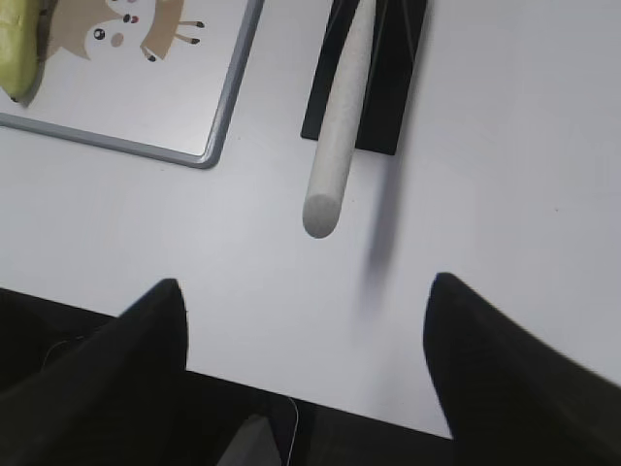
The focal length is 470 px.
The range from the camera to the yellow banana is 0.375 m.
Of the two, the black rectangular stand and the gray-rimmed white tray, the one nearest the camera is the black rectangular stand.
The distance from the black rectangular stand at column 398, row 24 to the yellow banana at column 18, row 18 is 0.294 m.
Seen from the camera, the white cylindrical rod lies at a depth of 0.228 m.
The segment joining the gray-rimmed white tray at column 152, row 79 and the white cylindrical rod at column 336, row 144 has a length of 0.231 m.
